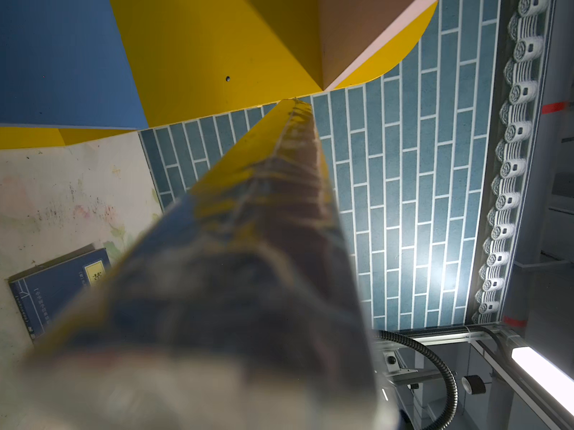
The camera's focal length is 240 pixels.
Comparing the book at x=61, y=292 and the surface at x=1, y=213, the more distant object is the book at x=61, y=292.
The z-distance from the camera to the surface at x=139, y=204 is 52 cm.
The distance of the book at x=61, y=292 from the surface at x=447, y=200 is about 82 cm.
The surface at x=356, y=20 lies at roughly 19 cm from the camera.
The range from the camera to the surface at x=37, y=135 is 31 cm.
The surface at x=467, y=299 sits 75 cm from the camera.
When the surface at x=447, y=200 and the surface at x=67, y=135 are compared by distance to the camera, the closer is the surface at x=67, y=135.
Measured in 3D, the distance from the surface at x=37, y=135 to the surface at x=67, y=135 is 4 cm.
